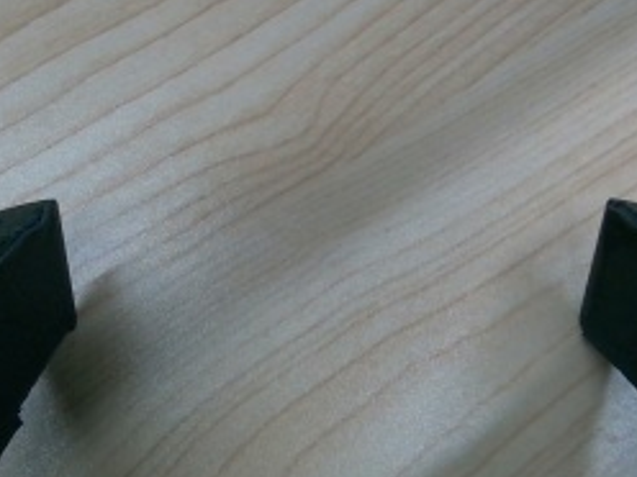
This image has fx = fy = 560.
distance from pixel x=8, y=280 to pixel x=42, y=216 (inches) ... 0.5
depth to pixel x=8, y=280 (inches) ... 2.9
pixel x=286, y=457 distance from viewpoint (inches) ... 4.4
camera range to pixel x=373, y=193 (inches) ... 5.3
pixel x=209, y=201 z-depth (inches) ... 5.1
pixel x=373, y=193 to pixel x=6, y=373 dist (inches) ... 3.4
depth at pixel x=42, y=216 (inches) ... 3.3
